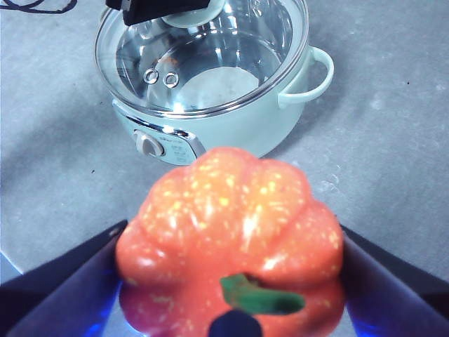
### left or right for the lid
Left.

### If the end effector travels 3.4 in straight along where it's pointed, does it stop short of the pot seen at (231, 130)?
Yes.

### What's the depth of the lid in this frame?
19 in.

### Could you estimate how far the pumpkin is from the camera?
3 in.

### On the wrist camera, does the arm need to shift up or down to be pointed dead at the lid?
Up.

